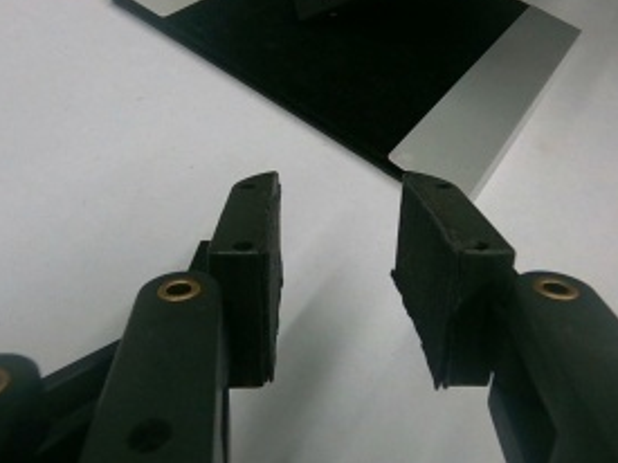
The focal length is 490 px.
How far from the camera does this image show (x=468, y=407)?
0.126m

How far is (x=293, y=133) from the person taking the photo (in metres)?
0.174

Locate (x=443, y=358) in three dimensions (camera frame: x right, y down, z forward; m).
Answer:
(0.022, 0.021, 0.079)

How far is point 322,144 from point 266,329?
0.105m

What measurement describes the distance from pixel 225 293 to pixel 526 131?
0.563 feet

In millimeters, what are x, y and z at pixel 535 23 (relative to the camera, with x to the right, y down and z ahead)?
(123, -113, 264)

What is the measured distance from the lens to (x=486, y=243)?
0.077 metres

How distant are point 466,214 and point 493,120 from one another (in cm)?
13.5

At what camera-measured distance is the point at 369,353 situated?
13.0 cm

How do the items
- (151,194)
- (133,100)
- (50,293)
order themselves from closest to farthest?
(50,293)
(151,194)
(133,100)

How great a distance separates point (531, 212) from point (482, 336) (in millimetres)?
114

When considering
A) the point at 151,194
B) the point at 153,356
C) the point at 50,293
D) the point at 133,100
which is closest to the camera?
the point at 153,356

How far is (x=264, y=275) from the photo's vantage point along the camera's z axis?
3.09 inches

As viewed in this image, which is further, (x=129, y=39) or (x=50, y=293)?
(x=129, y=39)

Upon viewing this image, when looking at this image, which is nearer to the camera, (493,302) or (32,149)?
(493,302)

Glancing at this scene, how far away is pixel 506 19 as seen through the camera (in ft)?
0.847

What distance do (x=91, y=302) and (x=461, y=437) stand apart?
0.325 ft

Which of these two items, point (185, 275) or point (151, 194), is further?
point (151, 194)

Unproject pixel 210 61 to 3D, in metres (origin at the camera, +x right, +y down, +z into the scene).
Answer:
(-0.038, -0.066, 0.189)

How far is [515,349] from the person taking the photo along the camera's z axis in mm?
68

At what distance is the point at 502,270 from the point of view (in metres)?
0.075

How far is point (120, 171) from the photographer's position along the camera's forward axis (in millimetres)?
149
